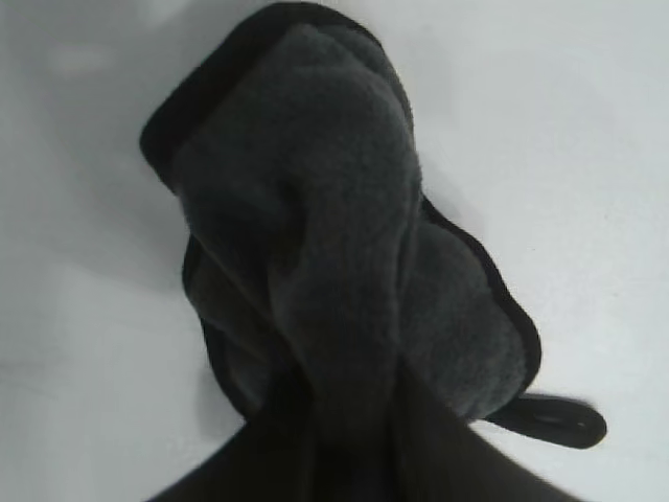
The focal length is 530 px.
- How much is the distance from the surface at (530, 48) to the surface at (535, 198)?
- approx. 2.1 inches
- What's the camera depth reading for the surface at (44, 276)?
- approx. 8.3 inches
- Estimate the camera's range to the surface at (651, 223).
- approx. 7.9 inches
- What is the direct line distance between the surface at (44, 276) and the surface at (139, 45)?
- approx. 3.8 inches
